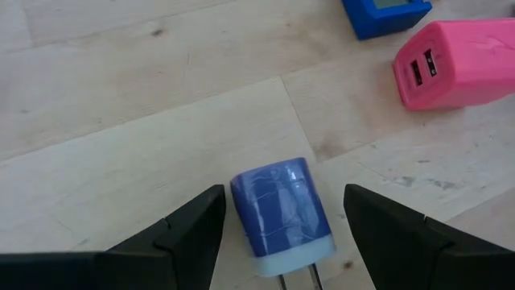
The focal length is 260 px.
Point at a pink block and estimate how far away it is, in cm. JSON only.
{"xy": [451, 52], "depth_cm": 10.6}
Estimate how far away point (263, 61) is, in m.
0.130
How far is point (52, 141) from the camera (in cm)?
10.9
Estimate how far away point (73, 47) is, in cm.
11.8
